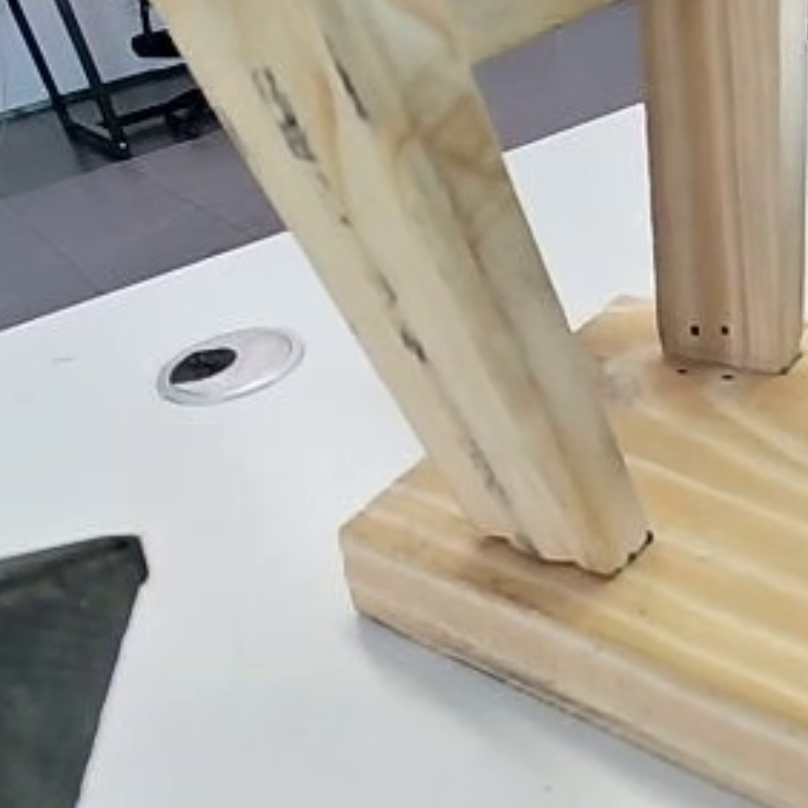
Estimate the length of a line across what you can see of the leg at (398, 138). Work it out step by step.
True size ≈ 4.0 cm
Edges: (280, 207), (478, 92)
Size in pixels = sqrt((478 - 280)^2 + (207 - 92)^2) = 229 px
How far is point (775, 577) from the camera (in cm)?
18.6
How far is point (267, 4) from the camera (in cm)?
12.4
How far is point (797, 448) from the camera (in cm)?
22.0
